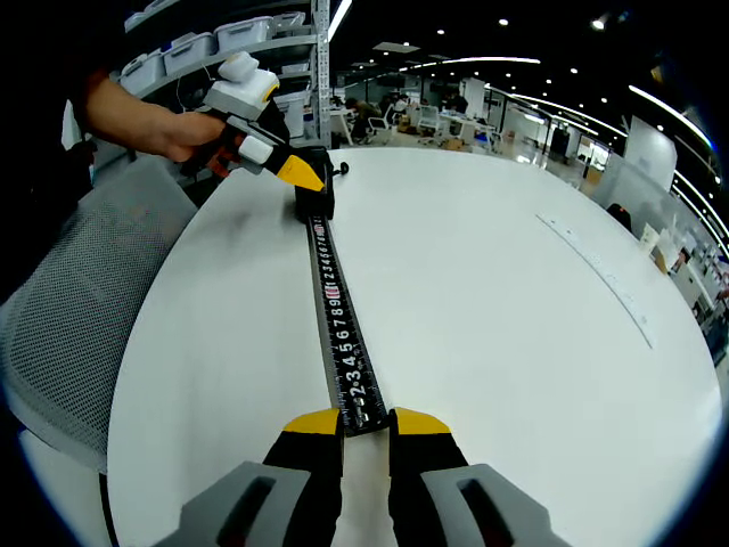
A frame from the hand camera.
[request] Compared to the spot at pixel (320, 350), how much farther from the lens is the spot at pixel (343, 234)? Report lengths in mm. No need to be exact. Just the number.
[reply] 98
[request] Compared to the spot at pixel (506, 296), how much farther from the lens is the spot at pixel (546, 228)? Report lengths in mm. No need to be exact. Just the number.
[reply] 109
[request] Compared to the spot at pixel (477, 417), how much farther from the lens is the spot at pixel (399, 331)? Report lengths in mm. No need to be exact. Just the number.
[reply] 46
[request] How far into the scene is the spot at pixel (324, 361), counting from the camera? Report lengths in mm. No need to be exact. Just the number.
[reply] 146
